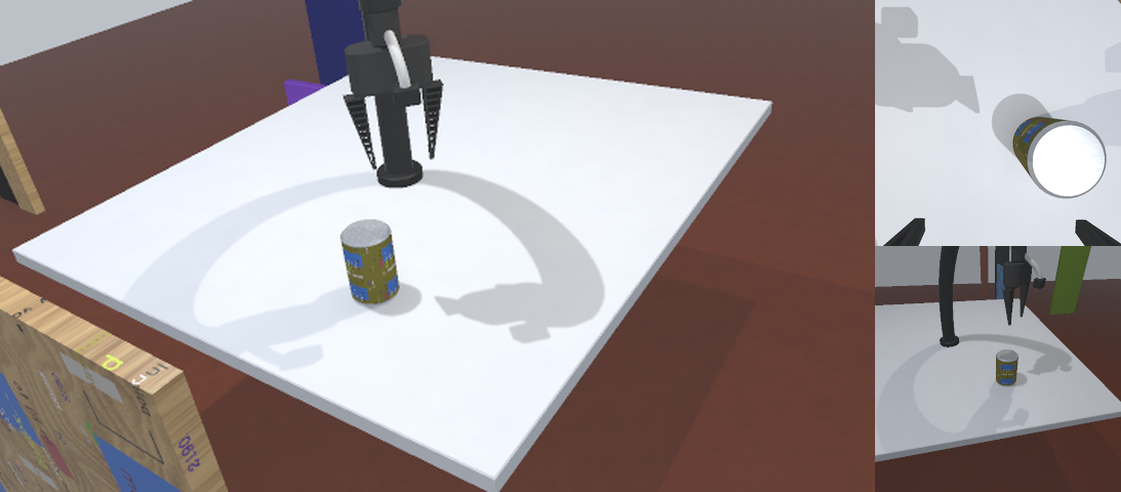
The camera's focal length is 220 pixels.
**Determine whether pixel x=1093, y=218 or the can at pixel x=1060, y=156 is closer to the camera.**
the can at pixel x=1060, y=156

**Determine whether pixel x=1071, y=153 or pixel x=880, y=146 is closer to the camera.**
pixel x=1071, y=153

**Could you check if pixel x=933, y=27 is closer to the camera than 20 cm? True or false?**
false

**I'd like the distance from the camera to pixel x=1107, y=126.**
32 cm

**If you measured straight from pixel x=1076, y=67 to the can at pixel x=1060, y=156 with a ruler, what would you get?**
16 cm

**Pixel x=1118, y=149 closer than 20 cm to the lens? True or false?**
false

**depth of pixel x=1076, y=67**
31 cm

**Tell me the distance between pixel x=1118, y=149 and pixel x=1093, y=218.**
11 cm

